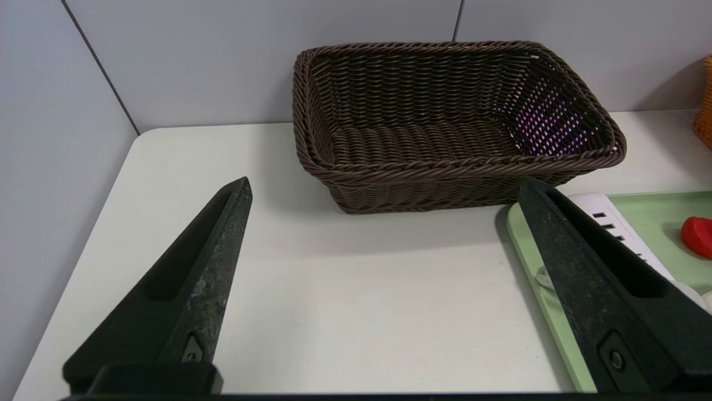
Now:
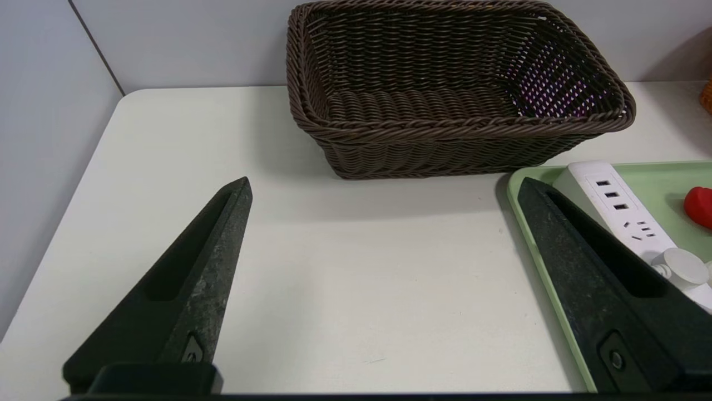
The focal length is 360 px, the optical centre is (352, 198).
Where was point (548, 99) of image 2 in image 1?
[544, 133]
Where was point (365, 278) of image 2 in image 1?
[370, 312]
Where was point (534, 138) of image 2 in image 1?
[529, 175]
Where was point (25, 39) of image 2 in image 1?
[53, 91]
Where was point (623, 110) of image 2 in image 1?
[614, 147]
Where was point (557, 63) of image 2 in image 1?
[551, 99]
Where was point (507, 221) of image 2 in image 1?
[507, 253]
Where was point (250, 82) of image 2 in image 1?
[259, 120]
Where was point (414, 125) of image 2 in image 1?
[414, 166]
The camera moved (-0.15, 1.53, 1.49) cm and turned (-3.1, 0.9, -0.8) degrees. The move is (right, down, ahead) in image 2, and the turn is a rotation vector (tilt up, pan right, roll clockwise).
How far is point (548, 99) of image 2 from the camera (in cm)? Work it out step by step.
Same point in image 1: (544, 133)
Lens distortion: small
Corrected for the turn = (544, 133) rotated by (3.1, -0.9, 0.8) degrees = (540, 116)
Parallax in y = 116 - 99 = 17 px
Pixels from centre = 116 - 198 = -82 px
Depth = (focal length · move down - pixels from centre · move ahead) / parallax = (360 · 1.53 - (-82) · 1.49) / 17 = (550.8 - (-122.18)) / 17 = 672.98 / 17 = 39.6 cm
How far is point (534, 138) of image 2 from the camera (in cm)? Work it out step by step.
Same point in image 1: (529, 175)
Lens distortion: small
Corrected for the turn = (529, 175) rotated by (3.1, -0.9, 0.8) degrees = (523, 158)
Parallax in y = 158 - 138 = 20 px
Pixels from centre = 158 - 198 = -40 px
Depth = (focal length · move down - pixels from centre · move ahead) / parallax = (360 · 1.53 - (-40) · 1.49) / 20 = (550.8 - (-59.6)) / 20 = 610.4 / 20 = 30.5 cm
